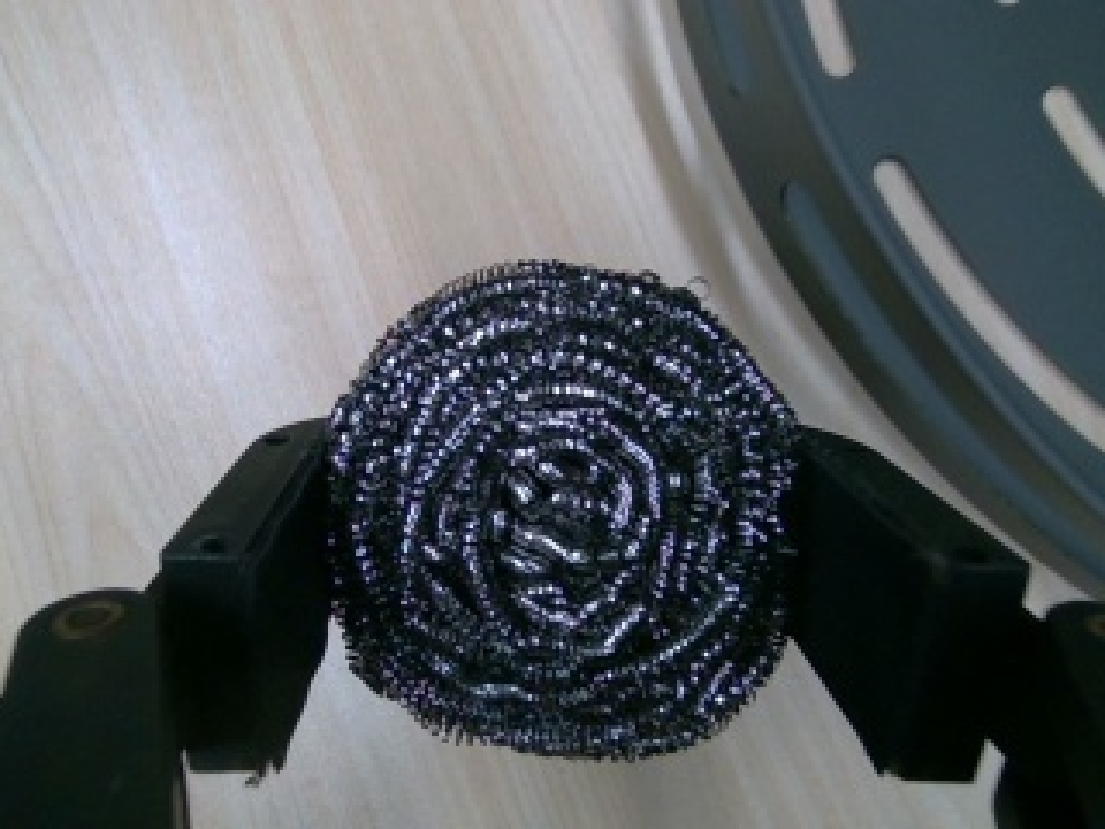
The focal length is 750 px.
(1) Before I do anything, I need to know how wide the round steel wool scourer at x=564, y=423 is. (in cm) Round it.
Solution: The round steel wool scourer at x=564, y=423: about 5 cm.
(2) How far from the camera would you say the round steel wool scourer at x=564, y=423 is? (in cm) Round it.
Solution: The depth is 7 cm.
